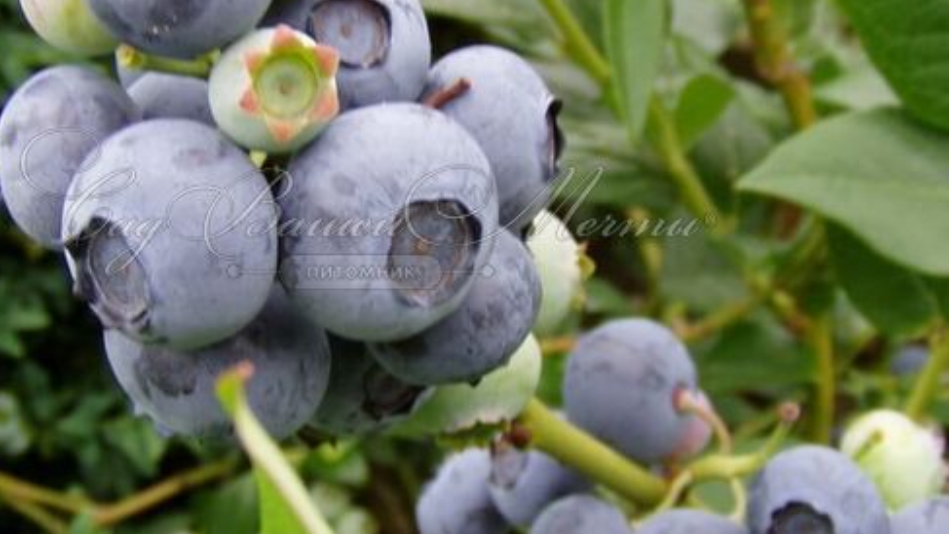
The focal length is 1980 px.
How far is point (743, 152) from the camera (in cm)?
30.9
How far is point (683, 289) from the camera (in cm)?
31.6
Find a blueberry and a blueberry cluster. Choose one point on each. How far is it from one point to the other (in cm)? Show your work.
Blueberry: pixel (172, 234), depth ≈ 14.2 cm
Blueberry cluster: pixel (265, 149), depth ≈ 14.5 cm
Gap across the image ≈ 0.9 cm
Depth gap = 14.5 − 14.2 = 0.3 cm
Straight-line distance = √(gap across the image² + depth gap²) = √(0.9² + 0.3²) = 0.9 cm
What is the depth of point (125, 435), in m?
0.296
